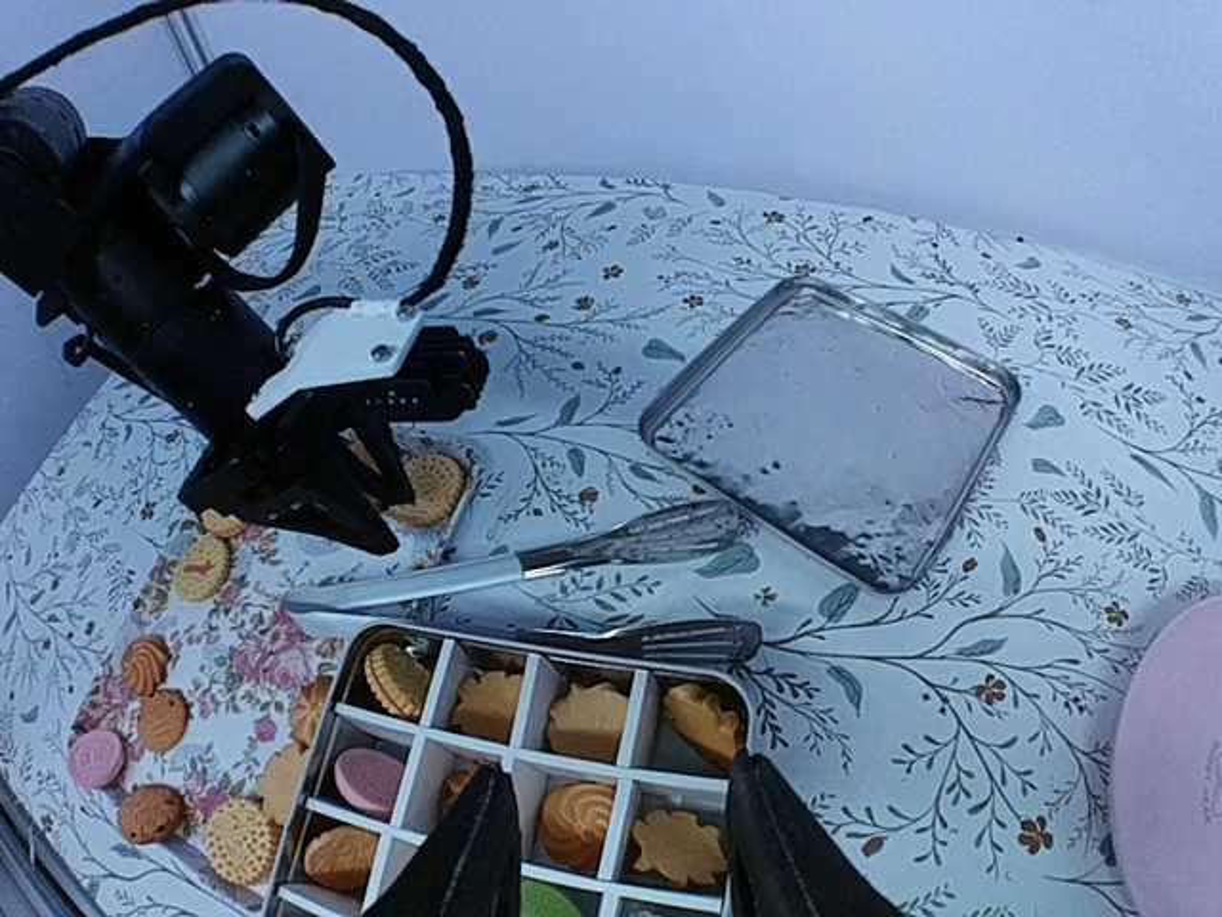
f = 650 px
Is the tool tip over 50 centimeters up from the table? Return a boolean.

False.

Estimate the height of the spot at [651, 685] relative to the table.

4.3 centimeters.

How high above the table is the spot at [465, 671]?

3.3 centimeters.

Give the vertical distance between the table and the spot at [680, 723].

3.6 centimeters.

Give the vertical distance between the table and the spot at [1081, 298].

0.0 centimeters.

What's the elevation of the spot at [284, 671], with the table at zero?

0.0 centimeters.

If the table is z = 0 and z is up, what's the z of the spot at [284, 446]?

13.2 centimeters.

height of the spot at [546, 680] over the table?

4.2 centimeters.

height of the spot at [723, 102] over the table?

7.7 centimeters.

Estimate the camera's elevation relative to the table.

30.2 centimeters.

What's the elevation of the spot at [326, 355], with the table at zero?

15.8 centimeters.

